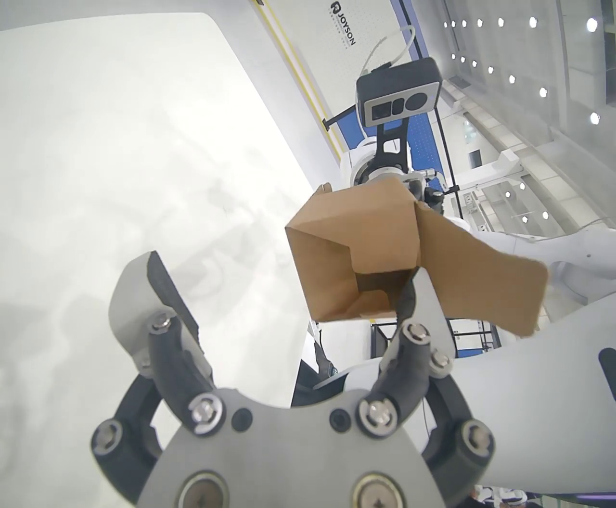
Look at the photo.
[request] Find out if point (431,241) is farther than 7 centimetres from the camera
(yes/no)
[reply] yes
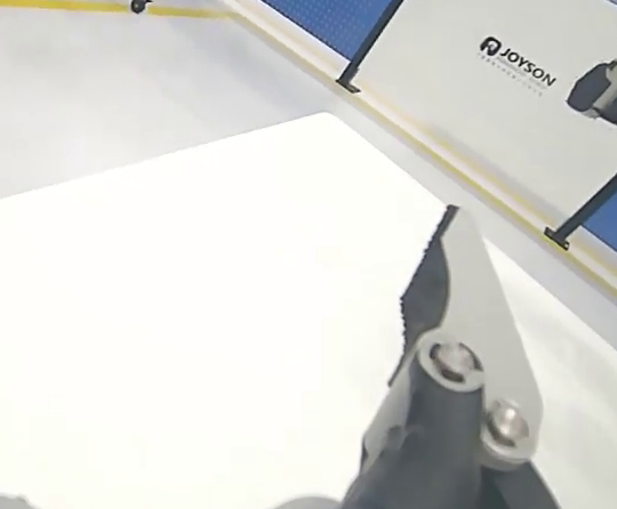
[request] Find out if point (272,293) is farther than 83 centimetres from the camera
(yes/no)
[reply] no
